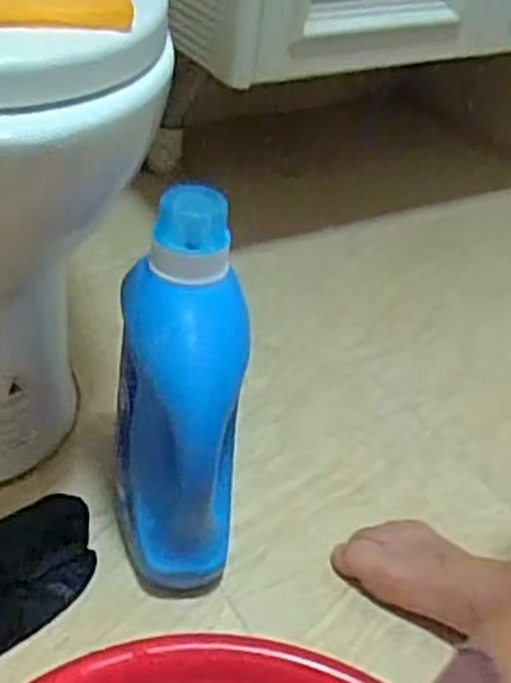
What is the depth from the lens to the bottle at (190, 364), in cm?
69.0
